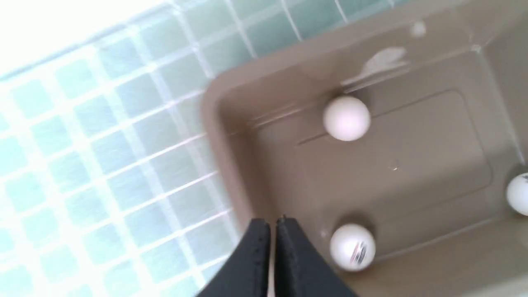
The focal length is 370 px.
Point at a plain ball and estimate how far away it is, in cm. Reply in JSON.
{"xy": [347, 114], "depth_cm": 32.8}
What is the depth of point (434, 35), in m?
0.304
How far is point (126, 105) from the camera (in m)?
0.363
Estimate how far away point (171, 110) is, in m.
0.363
